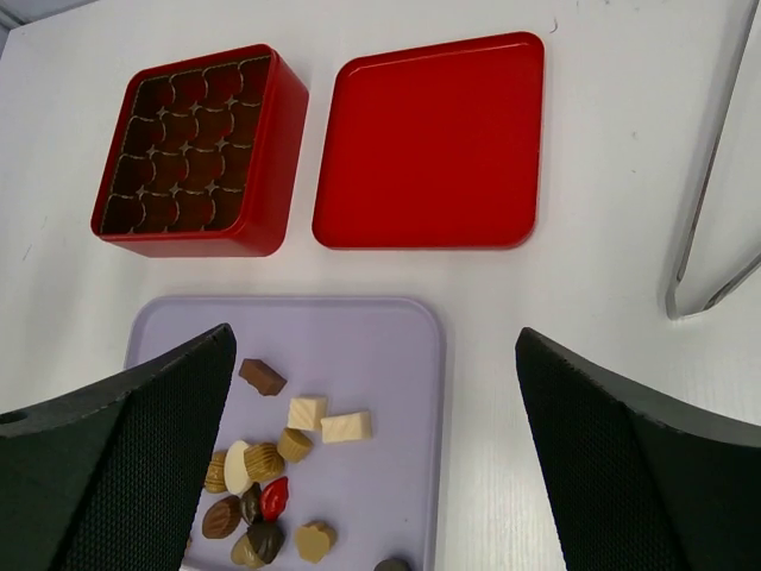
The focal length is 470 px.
would 4 cm of forward travel leave the gripper short of the tray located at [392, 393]
Return a boolean. -> True
Need depth of the box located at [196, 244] from the camera. I need it in cm. -> 41.0 cm.
Work out how far left or right the lid is from the claw. I need it in cm. -> 4.1 cm to the right.
The box - right of the hand or not? Return a boolean. -> False
how far do I still have to push forward to be even with the lid
I need it in cm. -> 26.1 cm.
